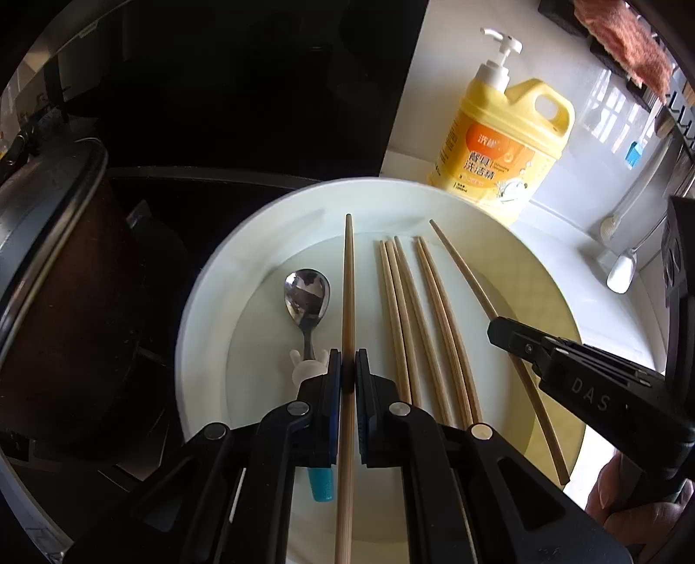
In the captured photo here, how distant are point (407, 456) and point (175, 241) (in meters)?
0.216

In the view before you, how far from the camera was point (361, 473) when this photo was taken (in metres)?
0.139

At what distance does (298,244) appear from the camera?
21.4 centimetres

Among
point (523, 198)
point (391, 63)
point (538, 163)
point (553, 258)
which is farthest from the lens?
point (553, 258)

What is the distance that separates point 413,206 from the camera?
0.225 meters

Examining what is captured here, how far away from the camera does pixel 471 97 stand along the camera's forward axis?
0.193 meters

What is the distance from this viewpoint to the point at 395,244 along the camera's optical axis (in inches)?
9.47

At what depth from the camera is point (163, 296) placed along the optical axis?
0.494 ft

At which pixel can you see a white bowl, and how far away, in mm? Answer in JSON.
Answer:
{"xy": [208, 303], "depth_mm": 137}

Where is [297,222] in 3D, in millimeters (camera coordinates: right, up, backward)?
(-38, 52, -197)

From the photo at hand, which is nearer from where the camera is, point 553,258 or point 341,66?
point 341,66

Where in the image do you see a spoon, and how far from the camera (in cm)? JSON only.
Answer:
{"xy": [305, 300], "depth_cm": 18.4}

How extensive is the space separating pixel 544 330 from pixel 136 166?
57.8 centimetres

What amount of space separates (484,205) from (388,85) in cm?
18.1

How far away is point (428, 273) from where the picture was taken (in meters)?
0.227

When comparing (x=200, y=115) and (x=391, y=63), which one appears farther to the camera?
(x=200, y=115)

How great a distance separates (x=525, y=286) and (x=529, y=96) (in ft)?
0.660

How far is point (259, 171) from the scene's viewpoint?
0.979 feet

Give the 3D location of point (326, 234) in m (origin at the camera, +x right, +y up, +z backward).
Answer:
(-0.018, 0.049, -0.227)
